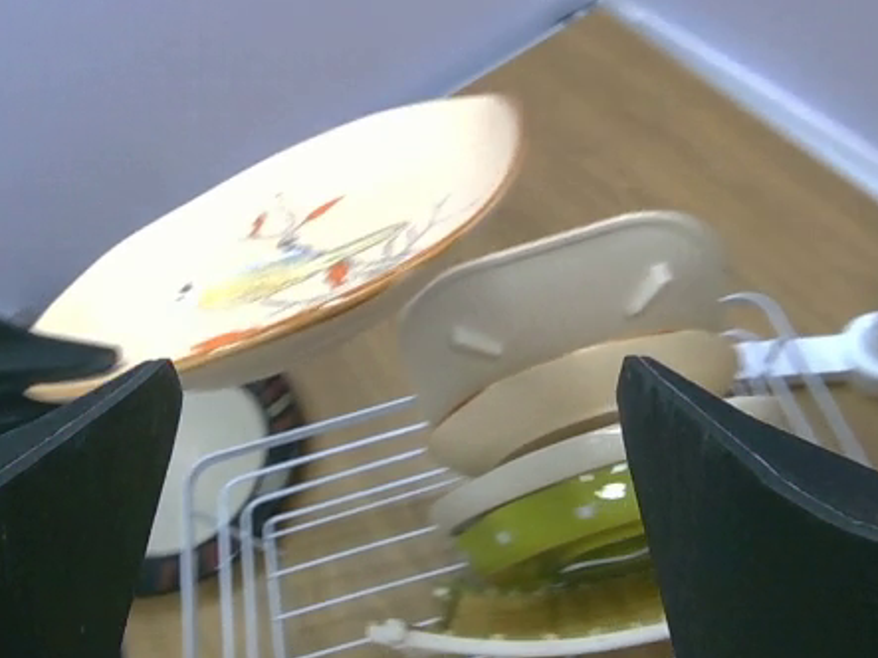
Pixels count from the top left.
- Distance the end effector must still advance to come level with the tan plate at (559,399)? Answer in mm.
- About 131 millimeters, forward only.
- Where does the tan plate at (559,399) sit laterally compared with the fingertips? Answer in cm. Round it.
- About 8 centimeters to the right.
